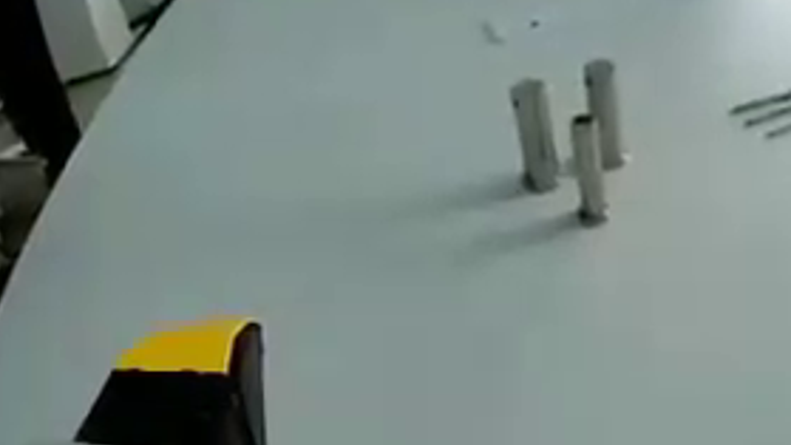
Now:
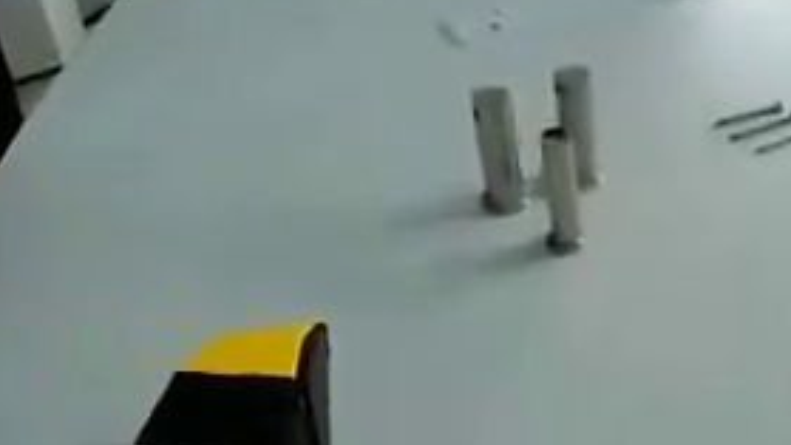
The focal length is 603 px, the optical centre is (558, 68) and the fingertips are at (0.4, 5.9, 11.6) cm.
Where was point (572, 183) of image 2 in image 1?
[598, 164]
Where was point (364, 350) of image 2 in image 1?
[392, 330]
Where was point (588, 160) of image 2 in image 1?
[614, 143]
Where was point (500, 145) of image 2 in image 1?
[537, 131]
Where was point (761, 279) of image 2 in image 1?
[776, 260]
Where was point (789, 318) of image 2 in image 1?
out of view
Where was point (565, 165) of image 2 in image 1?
[591, 149]
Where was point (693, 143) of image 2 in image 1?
[713, 129]
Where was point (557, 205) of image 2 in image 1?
[585, 184]
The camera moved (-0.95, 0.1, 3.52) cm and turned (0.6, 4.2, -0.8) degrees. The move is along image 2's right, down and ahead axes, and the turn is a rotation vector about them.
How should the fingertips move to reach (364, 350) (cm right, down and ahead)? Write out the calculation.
Match in image 1: (392, 330)
Lens distortion: too large to triangulate
Depth by eye ≈ 22.8 cm
Right of the camera ≈ -8.3 cm
Down from the camera ≈ 12.1 cm
Offset = (right, down, depth) - fingertips = (-8.3, 12.1, 22.8) - (0.4, 5.9, 11.6) = (-8.7, 6.2, 11.2) cm
Between the fingers? no
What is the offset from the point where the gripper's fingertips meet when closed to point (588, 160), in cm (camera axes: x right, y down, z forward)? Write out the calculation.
Match in image 1: (614, 143)
Lens distortion: small
Corrected for the turn = (614, 143) rotated by (-0.6, -4.2, 0.8) degrees = (569, 150)
Parallax in x = 569 - 588 = -19 px
Pixels from centre = 569 - 558 = 11 px
Depth = (focal length * move right - pixels from centre * move ahead) / parallax = (603 * (-0.95) - 11 * 3.52) / (-19) = (-572.85 - 38.72) / (-19) = -611.57 / (-19) = 32.2 cm
Right of the camera = (x - centre x) * depth / focal length = (588 - 558) * 32.2 / 603 = 1.6 cm
Down from the camera = (y - centre y) * depth / focal length = (160 - 68) * 32.2 / 603 = 4.9 cm
Offset = (right, down, depth) - fingertips = (1.6, 4.9, 32.2) - (0.4, 5.9, 11.6) = (1.2, -1.0, 20.6) cm
Between the fingers? no
